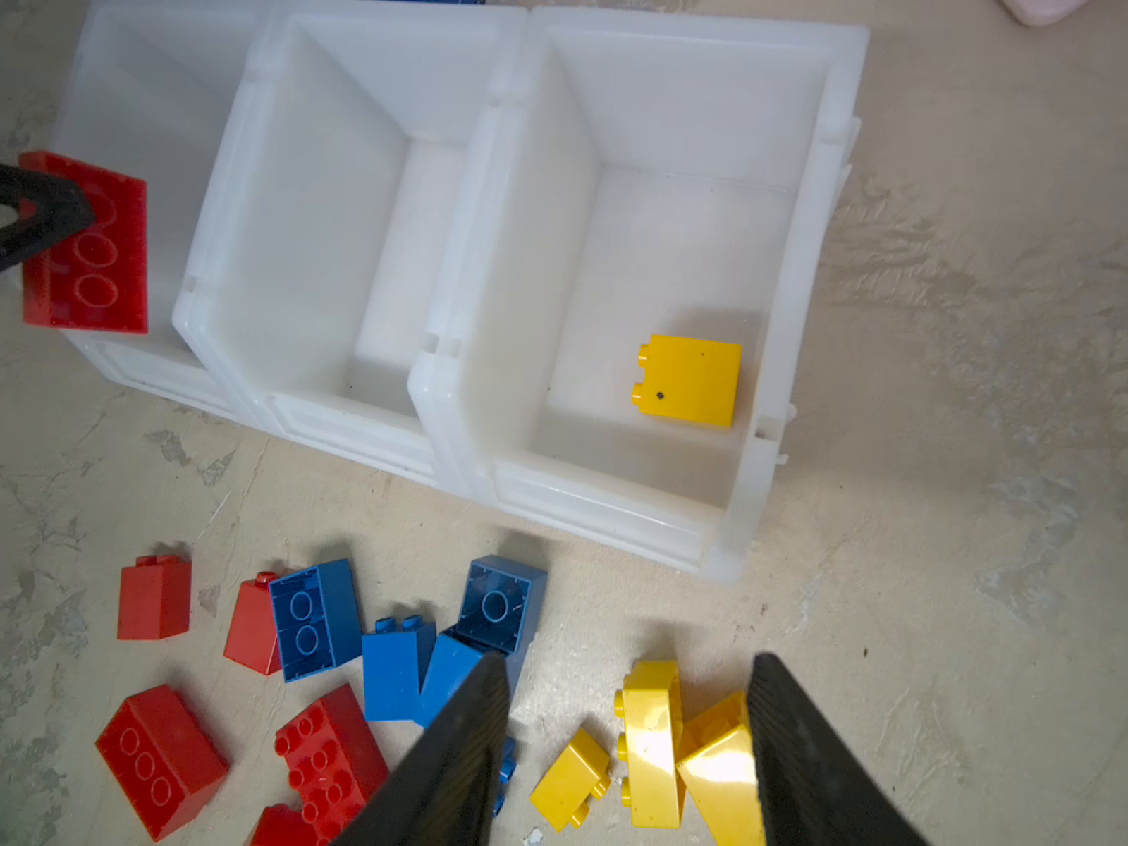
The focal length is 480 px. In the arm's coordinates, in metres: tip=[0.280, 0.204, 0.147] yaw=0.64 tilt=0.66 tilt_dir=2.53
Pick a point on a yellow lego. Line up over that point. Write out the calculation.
Yellow lego: at (686, 389)
Where the gripper would land: (691, 577)
Gap right in the picture ≈ 0.004 m
Gap up in the picture ≈ 0.076 m
Picture right, in the arm's axes = (cos(yaw), sin(yaw)) = (cos(0.64), sin(0.64)) = (0.802, 0.597)
Picture up, in the arm's axes = (-sin(yaw), cos(yaw)) = (-0.597, 0.802)
Move = gap right × picture right + gap up × picture up = 0.004 × (0.802, 0.597) + 0.076 × (-0.597, 0.802) = (-0.042, 0.063) m
Target = tip + move = (0.280, 0.204) + (-0.042, 0.063) = (0.238, 0.267) m
Length of the move = √((-0.042)² + 0.063²) = 0.076 m
Lined up before the move (within 0.02 m)? 0.076 ≥ 0.02, so no
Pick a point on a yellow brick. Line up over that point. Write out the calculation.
Yellow brick: at (577, 780)
Where the gripper would land: (691, 577)
Gap right in the picture ≈ -0.050 m
Gap up in the picture ≈ -0.081 m
Picture right, in the arm's axes = (cos(yaw), sin(yaw)) = (cos(0.64), sin(0.64)) = (0.802, 0.597)
Picture up, in the arm's axes = (-sin(yaw), cos(yaw)) = (-0.597, 0.802)
Move = gap right × picture right + gap up × picture up = -0.050 × (0.802, 0.597) + (-0.081) × (-0.597, 0.802) = (0.008, -0.095) m
Target = tip + move = (0.280, 0.204) + (0.008, -0.095) = (0.288, 0.109) m
Length of the move = √(0.008² + (-0.095)²) = 0.095 m
Lined up before the move (within 0.02 m)? 0.095 ≥ 0.02, so no
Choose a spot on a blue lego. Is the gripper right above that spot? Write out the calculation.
Blue lego: at (314, 606)
Where the gripper would land: (691, 577)
Gap right in the picture ≈ -0.191 m
Gap up in the picture ≈ -0.016 m
Picture right, in the arm's axes = (cos(yaw), sin(yaw)) = (cos(0.64), sin(0.64)) = (0.802, 0.597)
Picture up, in the arm's axes = (-sin(yaw), cos(yaw)) = (-0.597, 0.802)
Move = gap right × picture right + gap up × picture up = -0.191 × (0.802, 0.597) + (-0.016) × (-0.597, 0.802) = (-0.144, -0.127) m
Target = tip + move = (0.280, 0.204) + (-0.144, -0.127) = (0.136, 0.077) m
Length of the move = √((-0.144)² + (-0.127)²) = 0.192 m
Lined up (within 0.02 m)? 0.192 ≥ 0.02, so no
